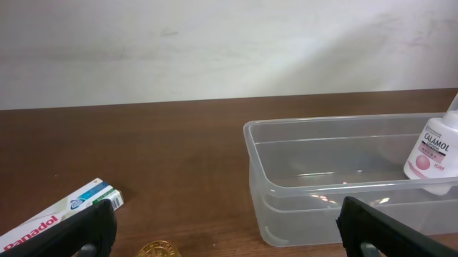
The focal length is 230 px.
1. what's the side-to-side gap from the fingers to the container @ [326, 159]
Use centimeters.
Right: 14.5 centimetres
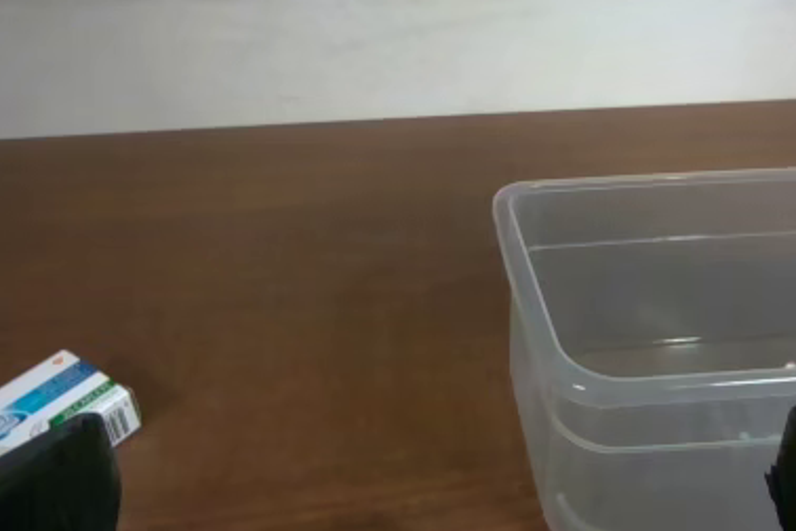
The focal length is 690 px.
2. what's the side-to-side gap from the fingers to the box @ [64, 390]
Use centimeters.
Left: 17.2 centimetres
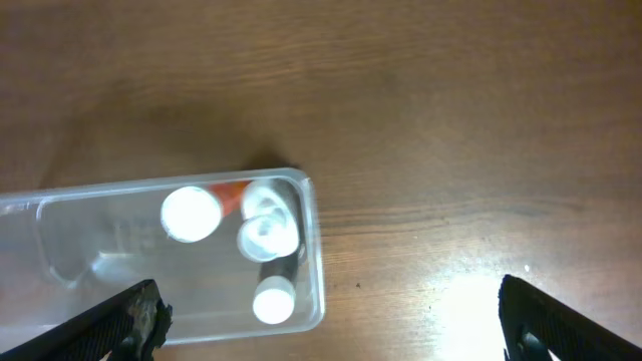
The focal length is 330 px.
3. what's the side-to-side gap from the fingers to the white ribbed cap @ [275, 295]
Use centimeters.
Left: 3.2 centimetres
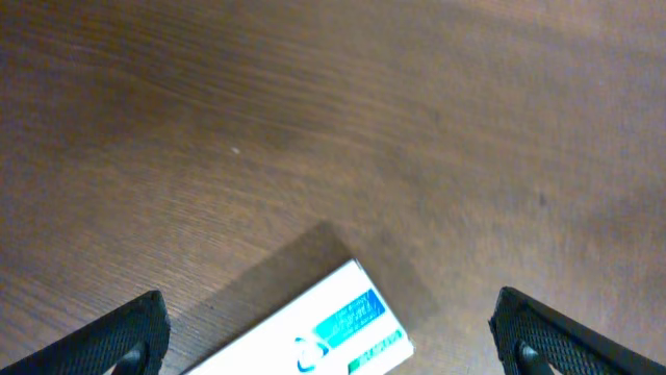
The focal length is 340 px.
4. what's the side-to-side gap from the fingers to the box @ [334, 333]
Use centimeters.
Right: 0.1 centimetres
